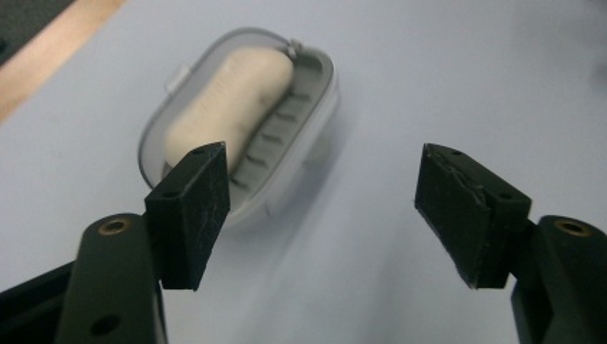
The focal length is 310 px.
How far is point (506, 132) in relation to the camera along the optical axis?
0.24 metres

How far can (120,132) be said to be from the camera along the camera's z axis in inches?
9.11

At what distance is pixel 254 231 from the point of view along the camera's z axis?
210 mm

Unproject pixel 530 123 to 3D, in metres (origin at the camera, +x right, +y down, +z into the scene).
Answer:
(0.178, -0.038, 0.243)

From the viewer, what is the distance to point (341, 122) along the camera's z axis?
0.782 feet

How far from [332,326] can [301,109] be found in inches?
5.27

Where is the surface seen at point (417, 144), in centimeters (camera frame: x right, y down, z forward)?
(8.6, -2.1, 23.4)

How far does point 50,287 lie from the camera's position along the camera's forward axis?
0.06m

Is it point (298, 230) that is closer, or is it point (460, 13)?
point (298, 230)

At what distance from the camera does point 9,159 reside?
222 mm

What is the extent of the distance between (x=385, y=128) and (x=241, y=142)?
11.8 centimetres

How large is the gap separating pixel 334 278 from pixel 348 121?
4.54 inches

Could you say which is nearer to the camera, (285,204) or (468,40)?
(285,204)

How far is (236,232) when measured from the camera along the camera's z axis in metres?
0.21

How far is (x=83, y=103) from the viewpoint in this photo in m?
0.24

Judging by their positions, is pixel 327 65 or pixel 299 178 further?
pixel 299 178

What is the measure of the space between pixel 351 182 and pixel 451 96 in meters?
0.11
